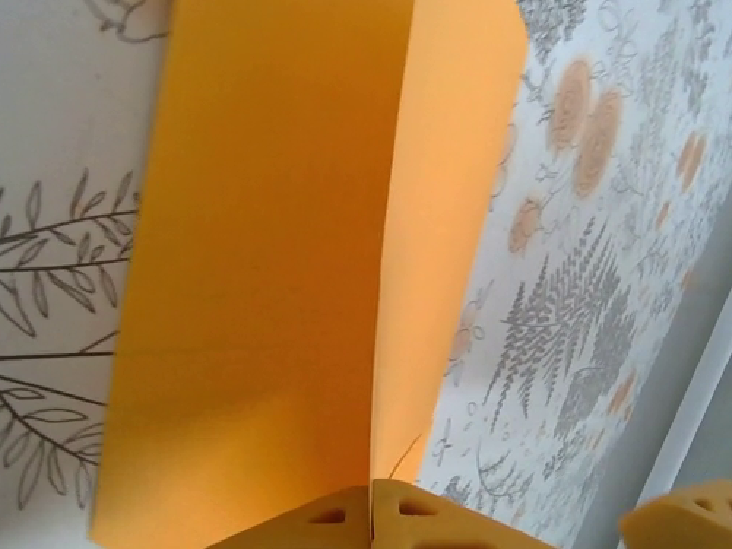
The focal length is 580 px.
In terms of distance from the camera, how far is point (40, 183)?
0.217 ft

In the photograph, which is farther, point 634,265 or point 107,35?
point 634,265

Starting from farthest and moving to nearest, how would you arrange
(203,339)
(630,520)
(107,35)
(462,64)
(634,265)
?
(634,265) → (630,520) → (462,64) → (203,339) → (107,35)

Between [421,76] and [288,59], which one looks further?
[421,76]

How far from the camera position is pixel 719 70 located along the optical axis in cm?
34.6

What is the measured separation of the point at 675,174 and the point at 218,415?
1.116 feet

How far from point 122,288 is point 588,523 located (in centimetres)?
71.4

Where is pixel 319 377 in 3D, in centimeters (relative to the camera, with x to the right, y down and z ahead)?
(-0.9, 2.0, 10.9)

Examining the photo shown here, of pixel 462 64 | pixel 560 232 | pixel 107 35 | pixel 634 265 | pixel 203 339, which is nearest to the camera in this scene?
pixel 107 35

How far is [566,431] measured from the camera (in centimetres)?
36.2

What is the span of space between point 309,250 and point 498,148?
0.246 feet

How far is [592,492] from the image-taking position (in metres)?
0.591

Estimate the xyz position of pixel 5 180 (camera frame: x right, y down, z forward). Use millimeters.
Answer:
(-40, -10, 63)

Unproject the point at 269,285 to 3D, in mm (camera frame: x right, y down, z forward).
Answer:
(-16, 2, 95)

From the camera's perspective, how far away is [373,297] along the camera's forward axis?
0.111 m

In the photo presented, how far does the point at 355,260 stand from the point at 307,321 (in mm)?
14

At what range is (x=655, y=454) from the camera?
0.692m

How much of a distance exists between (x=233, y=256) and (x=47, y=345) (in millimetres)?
29

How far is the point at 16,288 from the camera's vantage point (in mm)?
68

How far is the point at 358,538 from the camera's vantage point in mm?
71

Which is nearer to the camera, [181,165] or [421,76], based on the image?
[181,165]

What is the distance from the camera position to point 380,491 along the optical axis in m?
0.084

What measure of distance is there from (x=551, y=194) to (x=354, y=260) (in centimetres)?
11.5
